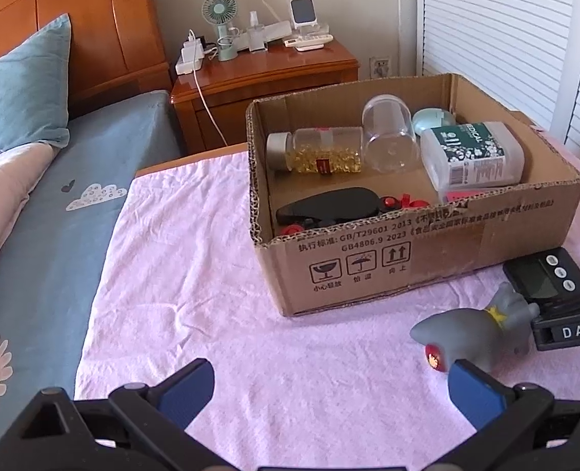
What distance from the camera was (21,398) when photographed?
0.342m

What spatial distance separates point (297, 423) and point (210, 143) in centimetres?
86.4

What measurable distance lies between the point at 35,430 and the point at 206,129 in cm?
94.7

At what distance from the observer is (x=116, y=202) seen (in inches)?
23.94

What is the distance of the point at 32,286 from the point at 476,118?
646mm

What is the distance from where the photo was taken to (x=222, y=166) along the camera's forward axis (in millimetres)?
448

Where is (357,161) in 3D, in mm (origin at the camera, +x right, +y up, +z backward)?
(63, 71, -355)

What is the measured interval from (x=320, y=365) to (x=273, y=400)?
40 millimetres

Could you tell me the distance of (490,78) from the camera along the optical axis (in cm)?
84.4

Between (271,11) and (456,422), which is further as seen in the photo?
(271,11)

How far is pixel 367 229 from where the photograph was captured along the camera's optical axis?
22.7 cm

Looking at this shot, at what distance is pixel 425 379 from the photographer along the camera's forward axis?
0.222 metres

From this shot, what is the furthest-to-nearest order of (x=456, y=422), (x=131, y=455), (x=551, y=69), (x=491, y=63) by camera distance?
(x=491, y=63)
(x=551, y=69)
(x=456, y=422)
(x=131, y=455)

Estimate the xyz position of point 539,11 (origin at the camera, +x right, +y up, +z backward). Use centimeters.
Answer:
(49.3, 48.9, -56.7)

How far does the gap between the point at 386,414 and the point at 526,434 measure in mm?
166

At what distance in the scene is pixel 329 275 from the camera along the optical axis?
0.250 metres

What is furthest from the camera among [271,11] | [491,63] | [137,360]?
[271,11]

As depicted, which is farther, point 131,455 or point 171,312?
point 171,312

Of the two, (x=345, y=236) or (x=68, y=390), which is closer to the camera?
(x=345, y=236)

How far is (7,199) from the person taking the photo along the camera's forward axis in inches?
24.05

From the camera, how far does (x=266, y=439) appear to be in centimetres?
21.2

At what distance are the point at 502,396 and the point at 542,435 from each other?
0.070ft

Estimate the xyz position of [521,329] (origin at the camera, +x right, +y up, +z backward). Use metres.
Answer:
(0.141, -0.056, -0.198)
